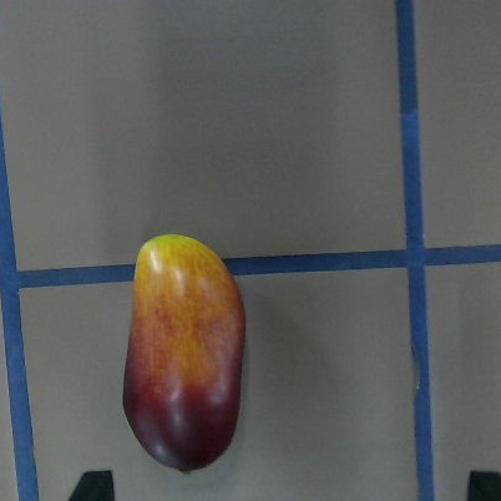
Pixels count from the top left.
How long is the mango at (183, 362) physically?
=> Approx. 5.0 inches
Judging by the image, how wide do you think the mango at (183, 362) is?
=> Approx. 2.5 inches
